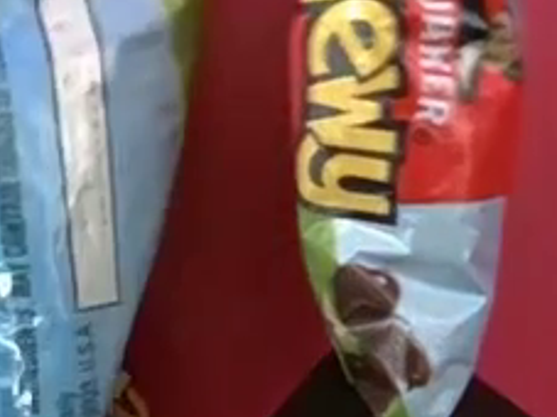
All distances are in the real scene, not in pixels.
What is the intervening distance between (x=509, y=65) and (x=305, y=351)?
0.209 feet

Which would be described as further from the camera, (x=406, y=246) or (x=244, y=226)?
(x=244, y=226)

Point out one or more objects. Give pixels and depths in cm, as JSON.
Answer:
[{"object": "red-and-green Chewy bar", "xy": [398, 109], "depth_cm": 7.3}]

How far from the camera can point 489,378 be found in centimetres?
12.3

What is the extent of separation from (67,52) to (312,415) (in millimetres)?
44

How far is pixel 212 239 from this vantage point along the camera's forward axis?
0.12 metres

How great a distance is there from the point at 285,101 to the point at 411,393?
0.169 feet

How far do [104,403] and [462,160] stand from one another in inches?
1.96

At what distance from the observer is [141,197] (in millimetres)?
90

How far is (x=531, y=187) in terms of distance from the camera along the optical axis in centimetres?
11.6

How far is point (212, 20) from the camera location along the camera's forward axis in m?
0.11

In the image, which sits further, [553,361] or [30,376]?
[553,361]

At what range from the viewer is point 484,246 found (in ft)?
0.25

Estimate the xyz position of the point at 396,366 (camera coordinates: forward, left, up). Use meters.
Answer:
(0.075, -0.011, -0.015)

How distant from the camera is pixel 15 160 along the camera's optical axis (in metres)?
0.08

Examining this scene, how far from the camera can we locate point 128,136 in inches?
3.43

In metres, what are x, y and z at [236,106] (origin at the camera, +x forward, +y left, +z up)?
(0.113, 0.006, 0.014)
